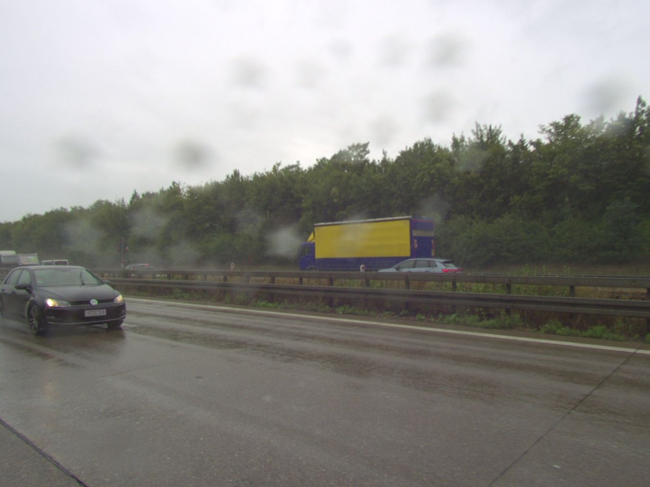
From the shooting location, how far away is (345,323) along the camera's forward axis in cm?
1127

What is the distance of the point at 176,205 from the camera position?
69.3 m

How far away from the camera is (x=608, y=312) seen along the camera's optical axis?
8.60 metres

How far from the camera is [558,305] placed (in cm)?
929

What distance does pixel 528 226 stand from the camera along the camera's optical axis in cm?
3452

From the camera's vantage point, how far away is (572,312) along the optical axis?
907cm

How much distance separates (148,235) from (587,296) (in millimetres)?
72717

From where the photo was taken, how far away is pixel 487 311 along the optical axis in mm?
10997

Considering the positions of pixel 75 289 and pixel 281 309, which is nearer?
pixel 75 289

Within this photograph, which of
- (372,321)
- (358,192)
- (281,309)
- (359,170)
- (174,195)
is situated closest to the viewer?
(372,321)

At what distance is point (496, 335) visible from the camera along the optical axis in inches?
380

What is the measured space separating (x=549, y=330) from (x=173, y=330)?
808cm

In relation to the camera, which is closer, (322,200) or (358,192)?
(358,192)

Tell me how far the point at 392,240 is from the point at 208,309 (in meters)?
14.1

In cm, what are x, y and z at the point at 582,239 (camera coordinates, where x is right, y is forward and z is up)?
(1708, 3034, 23)

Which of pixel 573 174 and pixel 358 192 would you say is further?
pixel 358 192

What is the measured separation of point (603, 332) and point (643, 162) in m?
29.2

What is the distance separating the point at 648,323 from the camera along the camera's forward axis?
9095 mm

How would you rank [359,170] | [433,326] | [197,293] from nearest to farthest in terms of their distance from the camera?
[433,326] → [197,293] → [359,170]

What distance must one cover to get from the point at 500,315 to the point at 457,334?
268 centimetres

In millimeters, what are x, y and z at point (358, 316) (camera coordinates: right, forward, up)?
(902, 12189, -1897)

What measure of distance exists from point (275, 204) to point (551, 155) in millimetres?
30136

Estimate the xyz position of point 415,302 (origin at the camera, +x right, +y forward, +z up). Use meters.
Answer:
(2.26, 11.41, -1.44)
